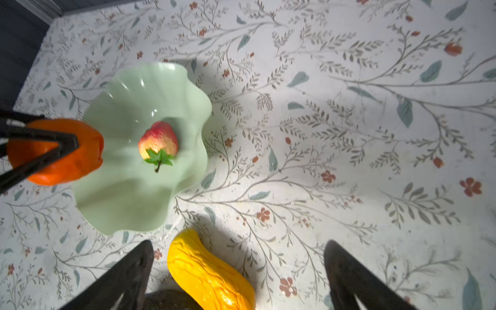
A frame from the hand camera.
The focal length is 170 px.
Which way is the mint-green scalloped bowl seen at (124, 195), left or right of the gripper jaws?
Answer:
Left, no doubt.
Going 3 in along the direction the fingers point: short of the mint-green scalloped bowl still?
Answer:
Yes.
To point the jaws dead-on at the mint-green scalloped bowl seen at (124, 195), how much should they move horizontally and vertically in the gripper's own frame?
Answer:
You'd move 6.6 in left and 3.3 in down.
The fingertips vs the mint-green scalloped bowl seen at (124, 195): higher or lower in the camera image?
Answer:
In the camera image, the fingertips appear lower than the mint-green scalloped bowl seen at (124, 195).
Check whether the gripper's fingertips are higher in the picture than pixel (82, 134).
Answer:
No.
